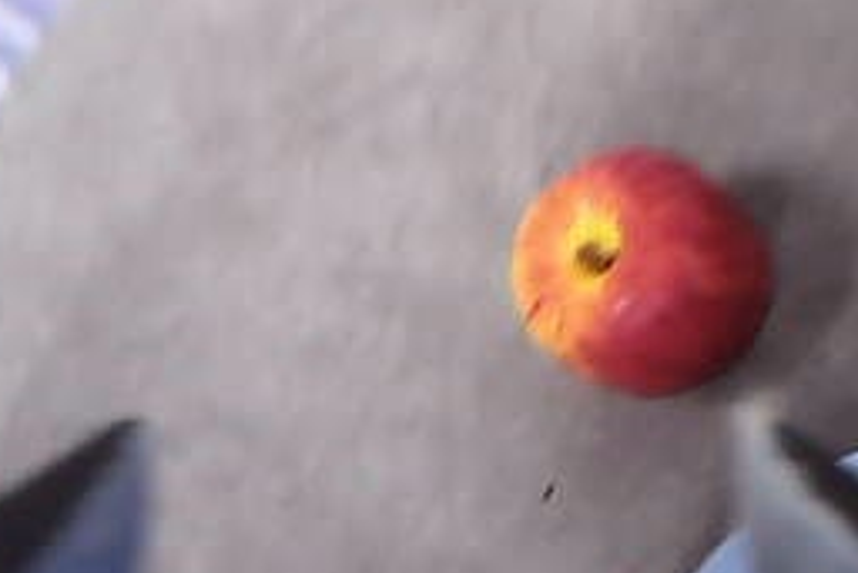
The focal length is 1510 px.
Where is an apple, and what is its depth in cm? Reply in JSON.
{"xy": [645, 273], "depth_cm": 42.9}
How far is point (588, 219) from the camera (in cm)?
44.0
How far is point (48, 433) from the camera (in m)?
0.682
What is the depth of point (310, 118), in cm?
66.7
